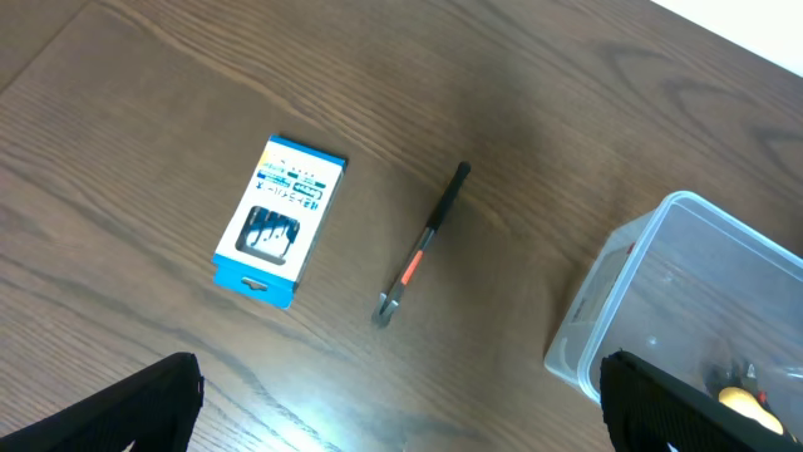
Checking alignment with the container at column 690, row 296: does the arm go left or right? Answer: right
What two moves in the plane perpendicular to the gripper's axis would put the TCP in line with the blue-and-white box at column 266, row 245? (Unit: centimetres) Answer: 12.5 cm left; 10.7 cm down
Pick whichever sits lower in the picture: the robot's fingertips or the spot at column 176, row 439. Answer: the spot at column 176, row 439
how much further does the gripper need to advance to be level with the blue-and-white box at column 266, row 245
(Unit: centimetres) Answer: 25.5 cm
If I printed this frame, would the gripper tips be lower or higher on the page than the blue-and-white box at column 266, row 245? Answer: lower
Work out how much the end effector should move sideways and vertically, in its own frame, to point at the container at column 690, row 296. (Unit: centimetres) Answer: 29.2 cm right; 17.3 cm down
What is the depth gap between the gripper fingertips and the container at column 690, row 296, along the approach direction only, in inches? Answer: 10.5 in
